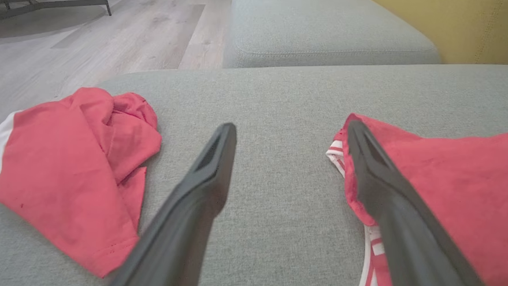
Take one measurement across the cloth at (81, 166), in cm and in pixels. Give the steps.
Physical size ≈ 16.6 cm
Opposite edges: (35, 227), (136, 94)
Size in the image = √((136 - 35)² + (227 - 94)²) = 167 px
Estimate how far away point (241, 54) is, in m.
0.672
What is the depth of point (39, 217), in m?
0.219
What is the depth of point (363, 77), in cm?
47.1
